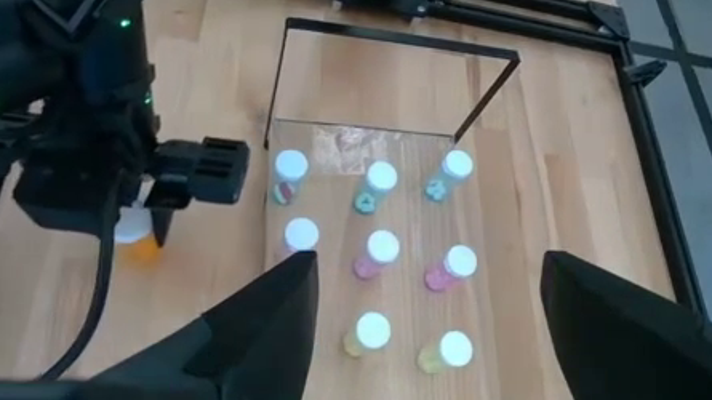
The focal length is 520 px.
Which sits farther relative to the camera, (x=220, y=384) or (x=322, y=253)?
(x=322, y=253)

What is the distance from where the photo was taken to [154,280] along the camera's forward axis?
1.550 feet

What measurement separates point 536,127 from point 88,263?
528 mm

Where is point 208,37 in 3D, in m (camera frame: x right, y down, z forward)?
(-0.168, -0.186, 0.600)

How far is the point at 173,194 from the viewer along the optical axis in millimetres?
370

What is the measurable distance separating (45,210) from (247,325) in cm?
27.5

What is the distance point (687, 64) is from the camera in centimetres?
216.2

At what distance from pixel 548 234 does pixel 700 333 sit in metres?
0.554

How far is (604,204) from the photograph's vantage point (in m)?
0.635

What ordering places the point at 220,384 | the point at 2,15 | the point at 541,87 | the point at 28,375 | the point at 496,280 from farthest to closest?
the point at 541,87
the point at 496,280
the point at 28,375
the point at 2,15
the point at 220,384

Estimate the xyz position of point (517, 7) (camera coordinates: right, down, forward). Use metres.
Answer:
(0.235, -0.281, 0.746)

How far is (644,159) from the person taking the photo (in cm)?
67.5

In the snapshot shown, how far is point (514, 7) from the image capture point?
74.5cm

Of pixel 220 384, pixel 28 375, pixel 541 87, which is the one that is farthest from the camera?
pixel 541 87

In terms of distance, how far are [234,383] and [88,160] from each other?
0.941ft

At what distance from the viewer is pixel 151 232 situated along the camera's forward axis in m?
0.412

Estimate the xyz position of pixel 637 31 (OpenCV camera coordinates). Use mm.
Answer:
(1213, -727, 2183)

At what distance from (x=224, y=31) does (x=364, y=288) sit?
34.8 cm

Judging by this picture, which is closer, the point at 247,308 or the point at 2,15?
the point at 247,308

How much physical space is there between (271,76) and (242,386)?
562mm

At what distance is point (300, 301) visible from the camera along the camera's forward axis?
0.093 m

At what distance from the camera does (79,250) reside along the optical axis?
0.470 meters

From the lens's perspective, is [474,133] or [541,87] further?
[541,87]
